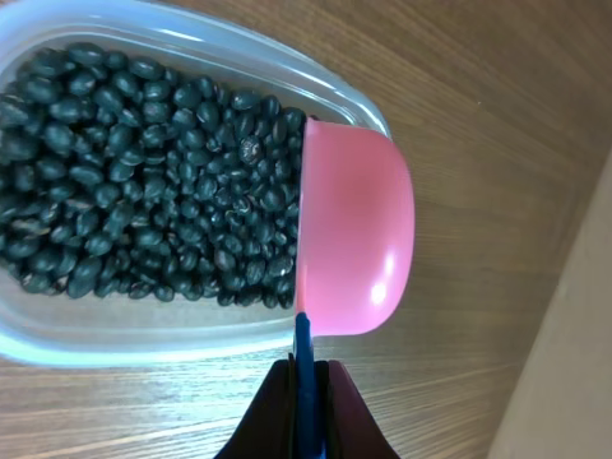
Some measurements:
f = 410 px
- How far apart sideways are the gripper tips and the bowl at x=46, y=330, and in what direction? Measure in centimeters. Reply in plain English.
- The off-center distance of the bowl at x=46, y=330 from the gripper centerline is 8.6 centimeters left.
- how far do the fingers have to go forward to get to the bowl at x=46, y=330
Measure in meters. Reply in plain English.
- The bowl at x=46, y=330 lies ahead of the gripper tips, along the gripper axis, by 0.036 meters.
